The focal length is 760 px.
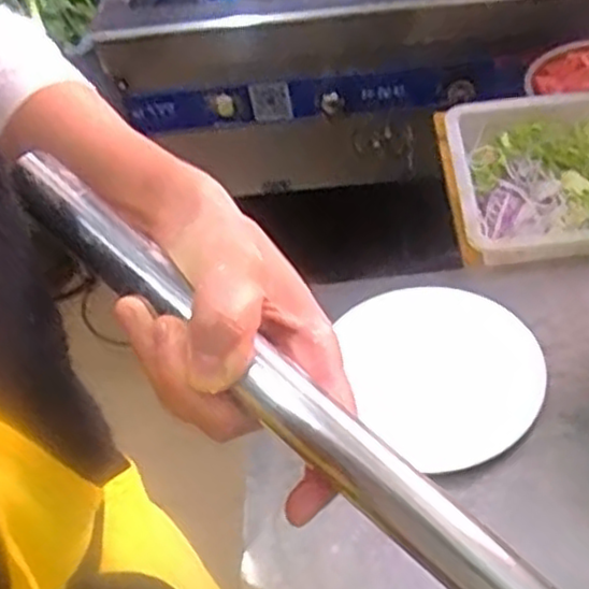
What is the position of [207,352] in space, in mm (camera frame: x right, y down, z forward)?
(-30, 21, 270)

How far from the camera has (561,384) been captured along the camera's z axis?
27.93 inches

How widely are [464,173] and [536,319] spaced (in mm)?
232

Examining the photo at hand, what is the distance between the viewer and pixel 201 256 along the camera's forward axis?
28.8cm

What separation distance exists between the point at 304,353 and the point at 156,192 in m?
0.105

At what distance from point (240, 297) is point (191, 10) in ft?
4.251

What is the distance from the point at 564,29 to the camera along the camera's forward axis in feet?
4.787

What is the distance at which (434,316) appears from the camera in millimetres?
785

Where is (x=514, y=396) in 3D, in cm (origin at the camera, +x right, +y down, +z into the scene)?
(21.2, 9.8, 71.2)

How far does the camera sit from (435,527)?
0.805ft

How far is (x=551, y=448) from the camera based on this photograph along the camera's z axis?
0.659m

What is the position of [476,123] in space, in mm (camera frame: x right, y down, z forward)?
(233, -210, 998)

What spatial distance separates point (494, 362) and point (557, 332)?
8.6cm

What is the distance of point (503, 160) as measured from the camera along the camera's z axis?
0.946 meters

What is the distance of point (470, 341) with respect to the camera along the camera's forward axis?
75.6cm

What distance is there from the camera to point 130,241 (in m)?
0.314
